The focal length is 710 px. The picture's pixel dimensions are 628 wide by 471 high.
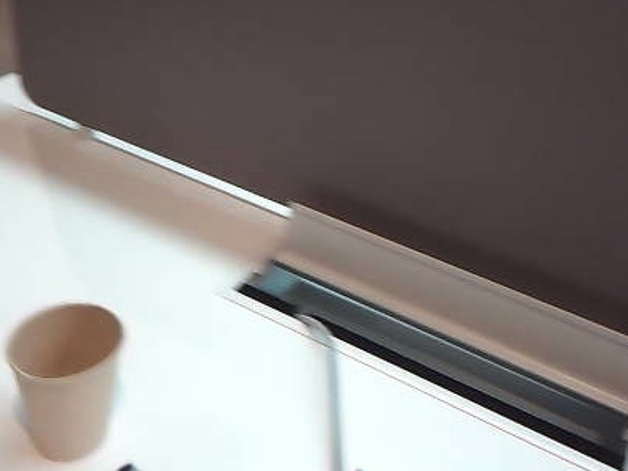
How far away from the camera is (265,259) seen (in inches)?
29.26

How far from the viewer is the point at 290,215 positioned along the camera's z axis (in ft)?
2.43

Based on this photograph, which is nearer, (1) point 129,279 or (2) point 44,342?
(2) point 44,342

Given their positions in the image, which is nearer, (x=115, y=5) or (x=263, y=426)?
(x=263, y=426)

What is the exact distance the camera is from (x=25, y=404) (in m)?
0.49

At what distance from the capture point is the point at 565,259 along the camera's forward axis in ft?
2.14

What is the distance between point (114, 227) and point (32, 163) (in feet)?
0.54

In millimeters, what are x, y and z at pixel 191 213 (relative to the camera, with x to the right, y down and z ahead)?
(-136, -25, 793)

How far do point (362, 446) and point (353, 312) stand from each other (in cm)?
16.0

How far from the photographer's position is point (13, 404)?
1.800 ft

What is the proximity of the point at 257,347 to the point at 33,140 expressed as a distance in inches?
17.21

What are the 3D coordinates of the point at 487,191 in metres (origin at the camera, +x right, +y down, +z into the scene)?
(0.158, -0.040, 0.655)

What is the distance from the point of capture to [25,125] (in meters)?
0.90

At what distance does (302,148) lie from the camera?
730 millimetres

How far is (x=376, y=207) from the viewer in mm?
722

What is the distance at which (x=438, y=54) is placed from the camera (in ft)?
2.01

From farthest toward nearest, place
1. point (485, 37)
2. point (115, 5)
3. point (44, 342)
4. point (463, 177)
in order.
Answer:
point (115, 5) → point (463, 177) → point (485, 37) → point (44, 342)

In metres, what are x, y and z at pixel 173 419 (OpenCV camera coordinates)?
(-0.108, 0.142, 0.557)

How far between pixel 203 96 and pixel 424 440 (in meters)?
0.42

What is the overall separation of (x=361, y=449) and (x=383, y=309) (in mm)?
174

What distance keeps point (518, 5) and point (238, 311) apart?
1.179 feet

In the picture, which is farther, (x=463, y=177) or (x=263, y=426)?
(x=463, y=177)

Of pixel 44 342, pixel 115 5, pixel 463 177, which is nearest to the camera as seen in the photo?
pixel 44 342
